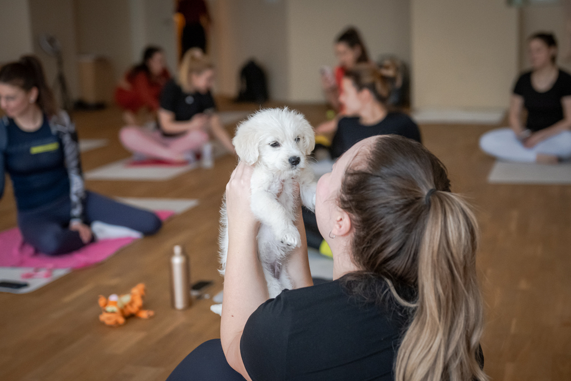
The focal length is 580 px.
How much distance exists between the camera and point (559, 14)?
8.47m

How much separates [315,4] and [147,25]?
315 cm

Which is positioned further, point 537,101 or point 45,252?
point 537,101

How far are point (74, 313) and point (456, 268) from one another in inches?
76.9

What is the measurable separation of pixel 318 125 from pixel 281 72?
3861 mm

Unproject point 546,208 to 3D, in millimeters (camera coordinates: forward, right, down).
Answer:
(3794, 1705, 118)

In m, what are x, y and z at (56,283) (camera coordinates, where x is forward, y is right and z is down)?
(2.76, -1.09, 0.44)

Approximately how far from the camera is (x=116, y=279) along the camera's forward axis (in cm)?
279

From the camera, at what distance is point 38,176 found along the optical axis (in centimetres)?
316

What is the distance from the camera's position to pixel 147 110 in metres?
7.31

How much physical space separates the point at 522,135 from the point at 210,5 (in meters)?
7.97

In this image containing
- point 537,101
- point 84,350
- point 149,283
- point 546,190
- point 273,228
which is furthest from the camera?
point 537,101

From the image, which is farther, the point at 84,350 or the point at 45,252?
the point at 45,252

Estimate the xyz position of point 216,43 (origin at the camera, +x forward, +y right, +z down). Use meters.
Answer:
(11.78, -1.39, -2.98)

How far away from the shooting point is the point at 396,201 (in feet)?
3.09

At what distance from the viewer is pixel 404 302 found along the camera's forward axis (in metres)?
0.96

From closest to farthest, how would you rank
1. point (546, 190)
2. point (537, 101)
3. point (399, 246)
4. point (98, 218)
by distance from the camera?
1. point (399, 246)
2. point (98, 218)
3. point (546, 190)
4. point (537, 101)

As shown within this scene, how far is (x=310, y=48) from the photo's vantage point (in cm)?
1024

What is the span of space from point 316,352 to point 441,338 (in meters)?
0.20

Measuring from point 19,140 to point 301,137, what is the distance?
215 centimetres

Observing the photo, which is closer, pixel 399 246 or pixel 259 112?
pixel 399 246

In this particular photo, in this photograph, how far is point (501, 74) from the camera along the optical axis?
8806 mm

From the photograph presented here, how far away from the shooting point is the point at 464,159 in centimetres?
537
